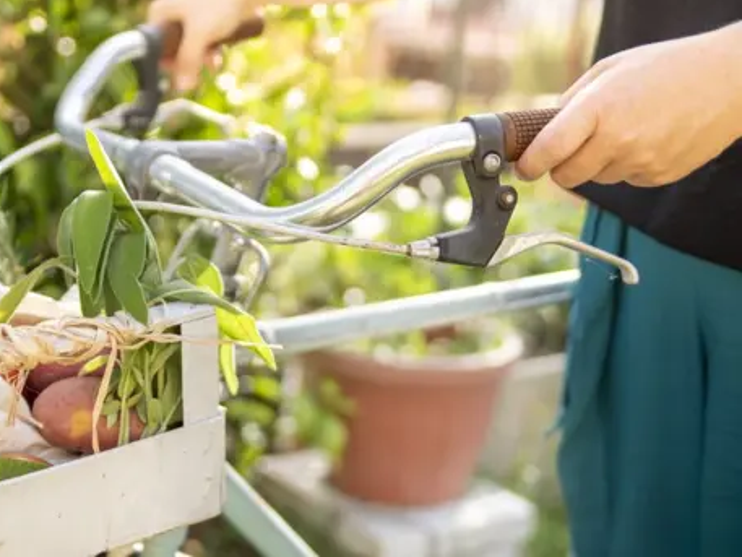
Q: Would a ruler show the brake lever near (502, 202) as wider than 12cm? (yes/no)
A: No
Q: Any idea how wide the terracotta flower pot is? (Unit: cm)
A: Best guess: 30cm.
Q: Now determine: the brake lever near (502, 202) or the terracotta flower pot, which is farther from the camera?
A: My answer is the terracotta flower pot.
